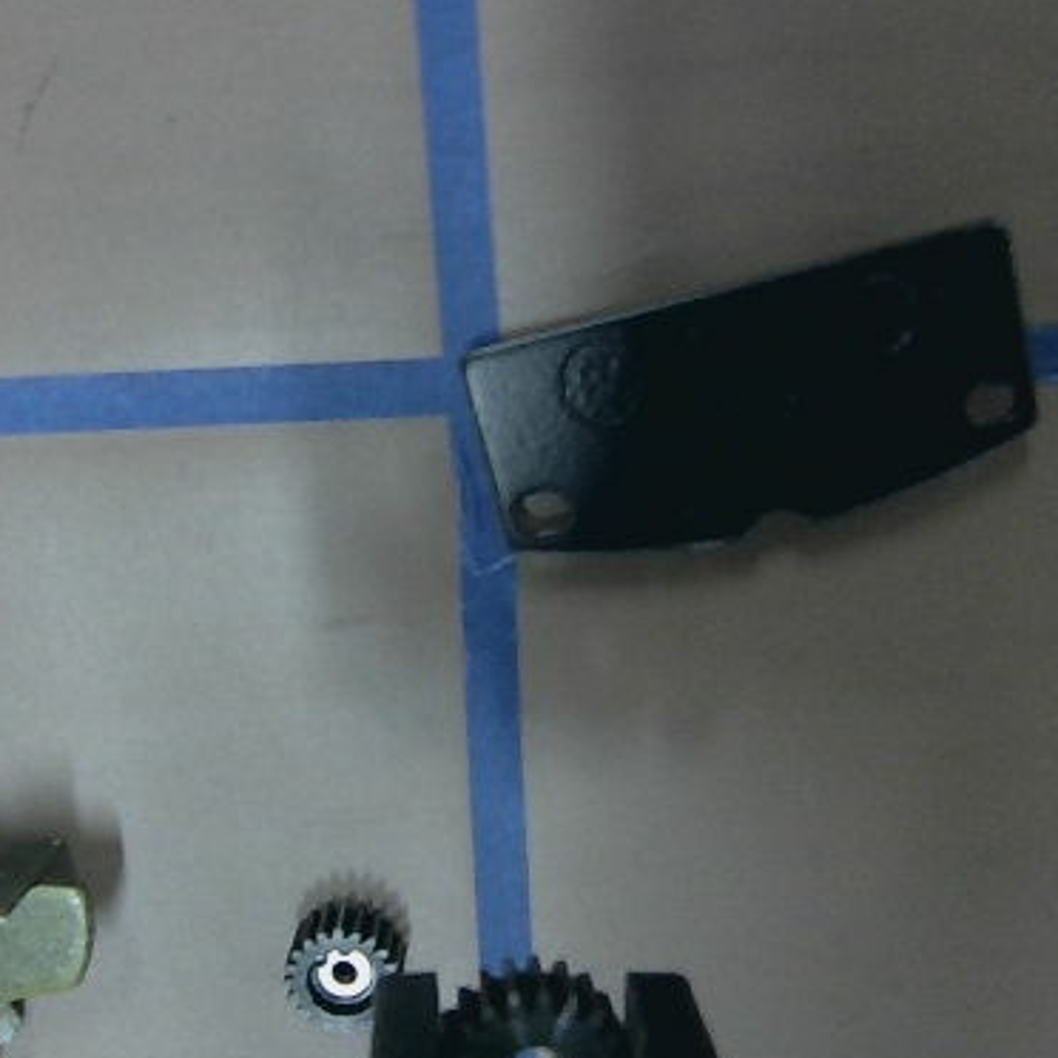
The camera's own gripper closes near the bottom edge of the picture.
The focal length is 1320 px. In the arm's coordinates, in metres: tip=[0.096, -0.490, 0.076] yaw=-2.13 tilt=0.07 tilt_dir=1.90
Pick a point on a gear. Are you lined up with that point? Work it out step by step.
Gear: pixel (538, 1048)
Where the gripper would land: (531, 1055)
Error right in the picture ≈ 0.002 m
Error up in the picture ≈ 0.007 m
Picture right, in the arm's axes = (cos(yaw), sin(yaw)) = (cos(-2.13), sin(-2.13)) = (-0.531, -0.848)
Picture up, in the arm's axes = (-sin(yaw), cos(yaw)) = (0.848, -0.531)
Move = error right × picture right + error up × picture up = 0.002 × (-0.531, -0.848) + 0.007 × (0.848, -0.531) = (0.005, -0.005) m
Target = tip + move = (0.096, -0.490) + (0.005, -0.005) = (0.101, -0.495) m
Length of the move = √(0.005² + (-0.005)²) = 0.007 m
Lined up (within 0.02 m)? 0.007 < 0.02, so yes
